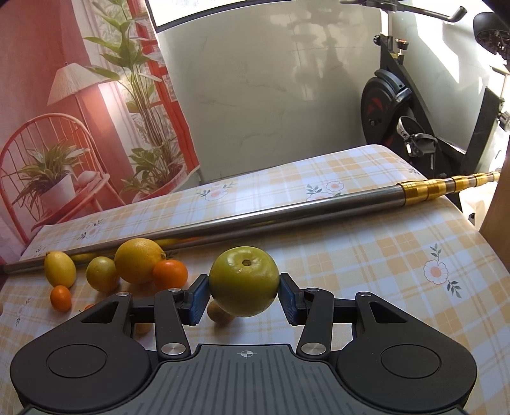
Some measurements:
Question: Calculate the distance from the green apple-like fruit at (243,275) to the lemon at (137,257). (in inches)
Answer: Roughly 6.7 in.

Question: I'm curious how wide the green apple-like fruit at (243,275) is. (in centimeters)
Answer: Roughly 3.9 cm.

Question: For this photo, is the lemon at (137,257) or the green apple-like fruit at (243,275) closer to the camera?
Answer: The green apple-like fruit.

